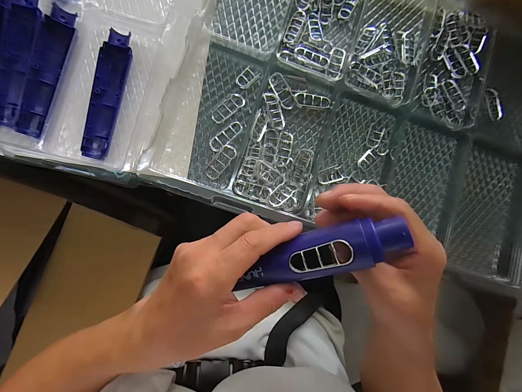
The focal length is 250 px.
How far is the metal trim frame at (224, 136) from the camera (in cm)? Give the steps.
Opposite edges: (210, 148), (241, 124)
Physical size ≈ 5.4 cm
Size in pixels = sqrt((241 - 210)^2 + (148 - 124)^2) = 39 px
Depth = focal length * physical size / size in pixels = 250 * 5.4 / 39 = 34.6 cm
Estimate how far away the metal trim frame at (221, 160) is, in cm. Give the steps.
Opposite edges: (233, 147), (207, 177)
Physical size ≈ 5.4 cm
Size in pixels = sqrt((233 - 207)^2 + (177 - 147)^2) = 40 px
Depth = focal length * physical size / size in pixels = 250 * 5.4 / 40 = 33.8 cm
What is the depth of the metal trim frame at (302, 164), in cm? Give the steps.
Opposite edges: (305, 148), (299, 183)
Physical size ≈ 5.0 cm
Size in pixels = sqrt((305 - 299)^2 + (183 - 148)^2) = 36 px
Depth = focal length * physical size / size in pixels = 250 * 5.0 / 36 = 34.7 cm
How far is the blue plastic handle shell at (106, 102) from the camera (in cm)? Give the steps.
Opposite edges: (120, 33), (89, 158)
Physical size ≈ 17.0 cm
Size in pixels = sqrt((120 - 89)^2 + (158 - 33)^2) = 129 px
Depth = focal length * physical size / size in pixels = 250 * 17.0 / 129 = 32.9 cm
